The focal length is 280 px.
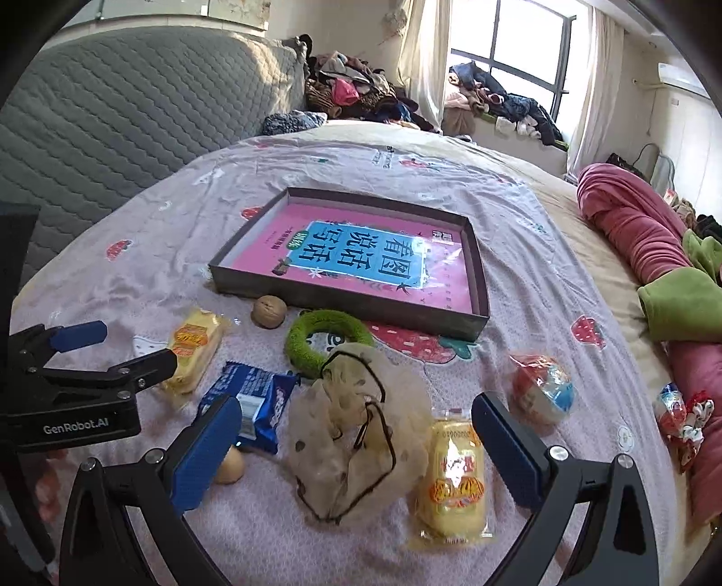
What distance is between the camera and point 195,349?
201 mm

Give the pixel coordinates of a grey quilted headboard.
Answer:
(126, 107)

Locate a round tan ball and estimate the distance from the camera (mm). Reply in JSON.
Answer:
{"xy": [230, 469], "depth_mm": 143}

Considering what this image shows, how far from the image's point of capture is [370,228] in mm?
392

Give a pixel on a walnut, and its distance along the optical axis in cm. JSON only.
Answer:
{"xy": [269, 311], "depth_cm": 25.5}

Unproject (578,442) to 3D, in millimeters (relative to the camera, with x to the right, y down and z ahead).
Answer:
(200, 116, 173)

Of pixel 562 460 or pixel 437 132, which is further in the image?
pixel 437 132

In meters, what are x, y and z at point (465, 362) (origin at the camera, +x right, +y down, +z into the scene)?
(0.100, 0.044, 0.244)

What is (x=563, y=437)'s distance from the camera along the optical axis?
17.9cm

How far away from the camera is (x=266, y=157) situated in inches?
24.26

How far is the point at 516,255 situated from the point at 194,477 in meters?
0.47

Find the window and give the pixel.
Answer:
[520,38]

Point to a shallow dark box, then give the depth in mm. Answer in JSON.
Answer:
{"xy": [356, 310], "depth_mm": 270}

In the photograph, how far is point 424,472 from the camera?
130 millimetres

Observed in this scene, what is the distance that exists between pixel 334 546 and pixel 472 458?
4.00 inches

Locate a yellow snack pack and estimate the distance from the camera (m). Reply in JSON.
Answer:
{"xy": [192, 347], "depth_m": 0.201}

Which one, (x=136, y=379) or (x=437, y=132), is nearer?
(x=136, y=379)

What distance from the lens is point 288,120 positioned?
979 millimetres

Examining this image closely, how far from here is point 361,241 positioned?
366 mm

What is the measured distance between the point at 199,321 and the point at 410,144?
1.07 m

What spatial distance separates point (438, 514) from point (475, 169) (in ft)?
2.94

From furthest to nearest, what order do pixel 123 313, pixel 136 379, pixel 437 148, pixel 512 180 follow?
pixel 437 148 → pixel 512 180 → pixel 123 313 → pixel 136 379

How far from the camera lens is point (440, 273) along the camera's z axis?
1.095ft
